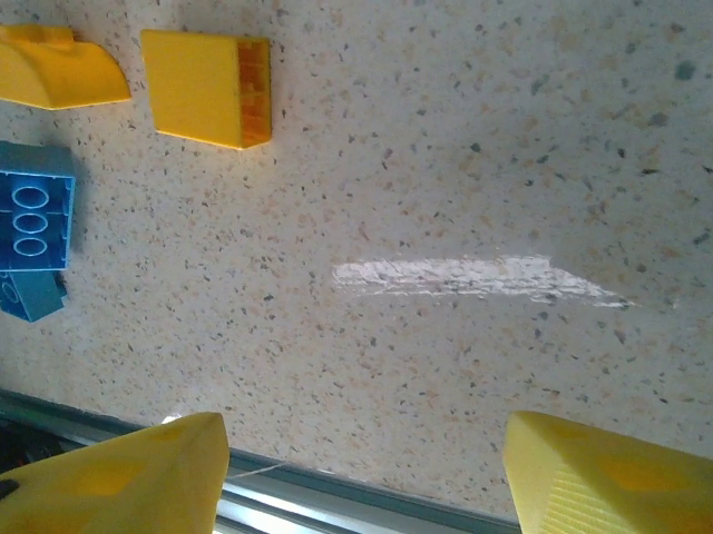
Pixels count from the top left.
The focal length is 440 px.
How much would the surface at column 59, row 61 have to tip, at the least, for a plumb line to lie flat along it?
Around 0°
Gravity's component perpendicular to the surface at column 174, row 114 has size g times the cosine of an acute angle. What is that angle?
Around 1°
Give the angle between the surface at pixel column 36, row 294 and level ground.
Around 87°
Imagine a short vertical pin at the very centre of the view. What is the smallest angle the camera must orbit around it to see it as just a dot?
Around 38°
